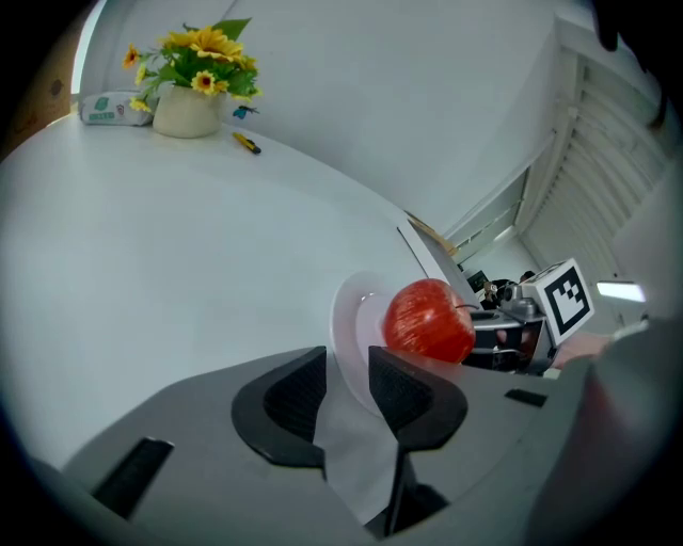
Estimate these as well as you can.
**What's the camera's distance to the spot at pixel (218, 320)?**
I'd say 8.3 centimeters.

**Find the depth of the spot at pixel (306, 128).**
Depth: 39.6 centimeters.

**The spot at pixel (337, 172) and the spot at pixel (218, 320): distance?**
approx 47.3 centimeters

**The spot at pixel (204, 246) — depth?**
It's 10.0 centimeters away.

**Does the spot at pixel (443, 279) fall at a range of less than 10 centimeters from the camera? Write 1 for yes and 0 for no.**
0

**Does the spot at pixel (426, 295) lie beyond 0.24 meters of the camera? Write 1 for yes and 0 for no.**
0

